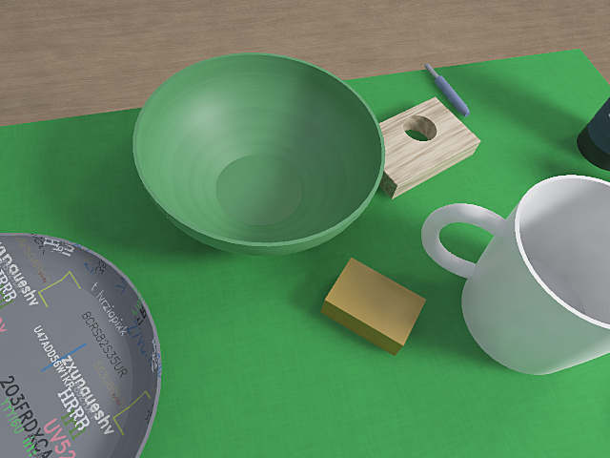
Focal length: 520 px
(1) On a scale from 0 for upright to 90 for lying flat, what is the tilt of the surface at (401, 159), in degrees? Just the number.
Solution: 90
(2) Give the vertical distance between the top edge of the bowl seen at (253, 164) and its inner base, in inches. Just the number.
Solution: 2.0
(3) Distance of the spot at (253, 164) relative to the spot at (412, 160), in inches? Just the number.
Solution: 4.3
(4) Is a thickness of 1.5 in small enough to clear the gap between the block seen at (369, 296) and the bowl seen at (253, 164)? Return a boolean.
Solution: False
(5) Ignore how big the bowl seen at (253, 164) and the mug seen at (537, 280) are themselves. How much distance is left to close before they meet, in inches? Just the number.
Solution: 1.3
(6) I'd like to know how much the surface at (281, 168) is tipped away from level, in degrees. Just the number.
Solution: 0
